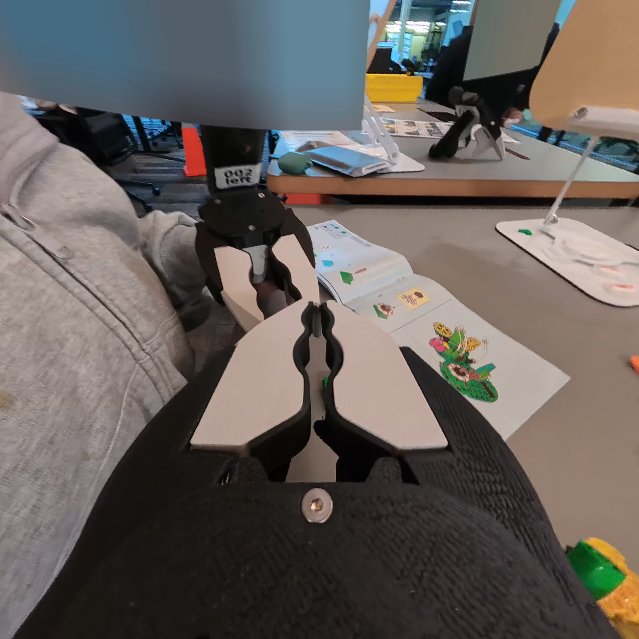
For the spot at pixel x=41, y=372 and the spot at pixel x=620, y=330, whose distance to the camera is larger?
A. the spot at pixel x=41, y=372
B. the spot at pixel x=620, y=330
B
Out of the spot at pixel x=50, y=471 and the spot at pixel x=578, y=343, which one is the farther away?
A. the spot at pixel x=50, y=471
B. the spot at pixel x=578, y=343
B
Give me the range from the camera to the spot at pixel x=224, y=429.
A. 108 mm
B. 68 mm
B
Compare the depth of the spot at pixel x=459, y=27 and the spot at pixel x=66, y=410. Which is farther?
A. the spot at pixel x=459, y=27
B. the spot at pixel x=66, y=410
A
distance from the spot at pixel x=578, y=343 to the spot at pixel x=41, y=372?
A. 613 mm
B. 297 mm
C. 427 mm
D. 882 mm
C
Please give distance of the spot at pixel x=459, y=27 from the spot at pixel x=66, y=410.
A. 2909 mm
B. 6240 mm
B
